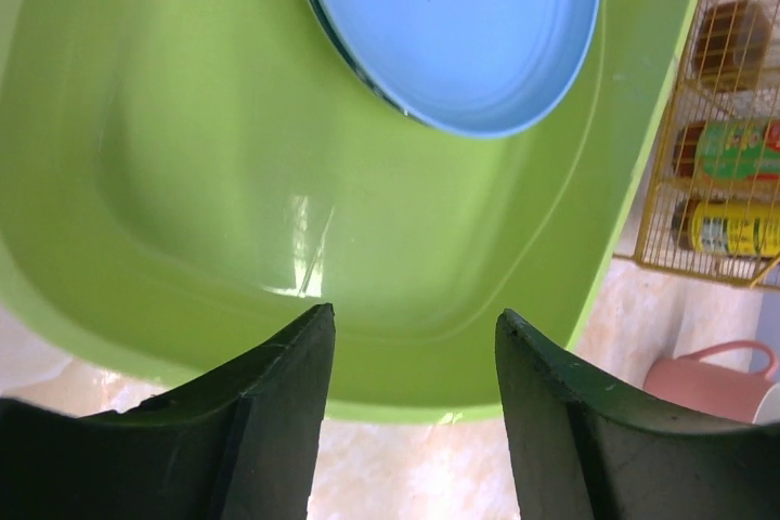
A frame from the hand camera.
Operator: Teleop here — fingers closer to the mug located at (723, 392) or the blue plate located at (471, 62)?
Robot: blue plate
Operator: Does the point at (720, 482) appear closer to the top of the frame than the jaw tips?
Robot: no
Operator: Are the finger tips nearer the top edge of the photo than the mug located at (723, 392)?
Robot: yes
